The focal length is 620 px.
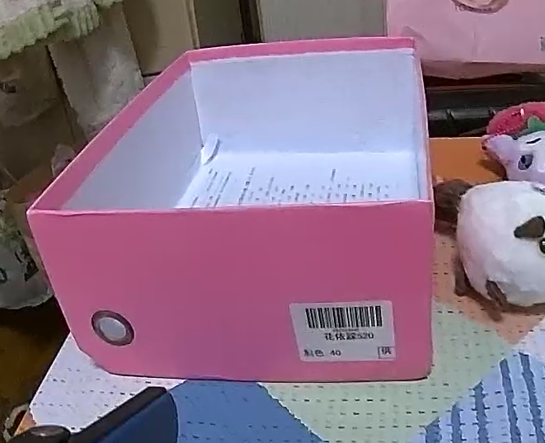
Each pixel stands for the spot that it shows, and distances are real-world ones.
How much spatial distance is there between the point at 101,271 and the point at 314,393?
0.415ft

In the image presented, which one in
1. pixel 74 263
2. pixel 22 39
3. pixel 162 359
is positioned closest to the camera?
pixel 74 263

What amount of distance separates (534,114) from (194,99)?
295 mm

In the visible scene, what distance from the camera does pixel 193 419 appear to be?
0.309 meters

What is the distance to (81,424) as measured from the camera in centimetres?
31.6

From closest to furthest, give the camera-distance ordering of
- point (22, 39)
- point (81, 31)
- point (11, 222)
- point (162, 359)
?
point (162, 359) < point (22, 39) < point (81, 31) < point (11, 222)

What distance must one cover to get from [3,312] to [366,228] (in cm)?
152.1

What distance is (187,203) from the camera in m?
0.507

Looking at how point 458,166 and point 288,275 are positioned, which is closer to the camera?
point 288,275

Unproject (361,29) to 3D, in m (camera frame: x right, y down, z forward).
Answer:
(0.161, -0.365, 1.119)

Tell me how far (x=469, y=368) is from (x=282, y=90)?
0.999ft

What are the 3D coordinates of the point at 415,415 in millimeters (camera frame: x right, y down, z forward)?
(69, 95, 286)

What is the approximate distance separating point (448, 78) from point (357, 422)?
2.794ft

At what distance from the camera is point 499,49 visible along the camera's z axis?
954 mm

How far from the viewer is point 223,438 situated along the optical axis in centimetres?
29.4

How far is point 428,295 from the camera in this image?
274 millimetres

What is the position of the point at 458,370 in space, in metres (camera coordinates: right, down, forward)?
(0.097, 0.079, 0.309)

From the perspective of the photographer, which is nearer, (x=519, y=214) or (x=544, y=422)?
(x=544, y=422)

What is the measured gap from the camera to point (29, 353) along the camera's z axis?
4.554ft

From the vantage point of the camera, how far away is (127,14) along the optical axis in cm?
127.8

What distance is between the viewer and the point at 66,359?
36.9 centimetres

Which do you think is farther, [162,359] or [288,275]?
[162,359]

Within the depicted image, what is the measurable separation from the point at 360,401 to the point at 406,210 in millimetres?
109
